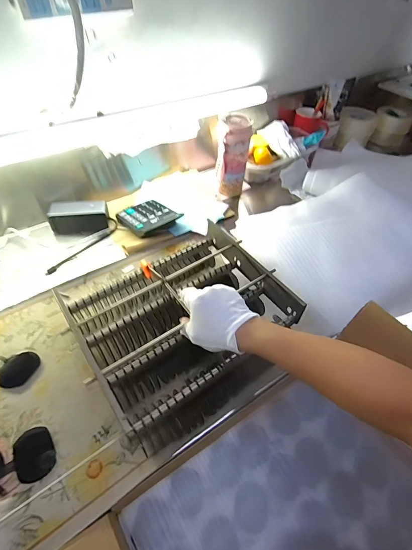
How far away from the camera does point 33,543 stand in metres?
0.361

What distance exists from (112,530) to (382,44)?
1.463m

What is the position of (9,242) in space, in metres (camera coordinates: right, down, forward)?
(-0.454, -0.075, 0.705)

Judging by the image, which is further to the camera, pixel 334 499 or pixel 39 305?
pixel 39 305

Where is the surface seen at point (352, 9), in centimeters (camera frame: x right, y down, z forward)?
(45.0, -81.3, 94.1)

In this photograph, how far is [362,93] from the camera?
1.235 m

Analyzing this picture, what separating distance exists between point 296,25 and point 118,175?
2.263ft

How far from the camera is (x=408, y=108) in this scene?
1.157 meters

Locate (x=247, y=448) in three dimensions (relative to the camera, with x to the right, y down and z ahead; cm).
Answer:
(6.6, 27.8, 50.3)

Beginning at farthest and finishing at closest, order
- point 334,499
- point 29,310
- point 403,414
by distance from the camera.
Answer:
point 29,310 > point 334,499 > point 403,414

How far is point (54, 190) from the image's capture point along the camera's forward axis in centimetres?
74.9

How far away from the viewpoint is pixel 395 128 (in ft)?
3.554

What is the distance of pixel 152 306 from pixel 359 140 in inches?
39.53

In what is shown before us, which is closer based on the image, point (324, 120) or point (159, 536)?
point (159, 536)

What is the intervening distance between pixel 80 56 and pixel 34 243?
0.398 metres

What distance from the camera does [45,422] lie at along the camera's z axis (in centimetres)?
44.5

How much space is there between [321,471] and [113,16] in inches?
34.11

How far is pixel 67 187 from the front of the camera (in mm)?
762

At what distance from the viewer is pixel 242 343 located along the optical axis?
403mm

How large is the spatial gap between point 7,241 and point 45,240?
0.088 meters

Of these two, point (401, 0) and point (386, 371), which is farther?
point (401, 0)

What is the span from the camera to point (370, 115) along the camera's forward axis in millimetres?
1064

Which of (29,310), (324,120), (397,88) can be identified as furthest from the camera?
(397,88)
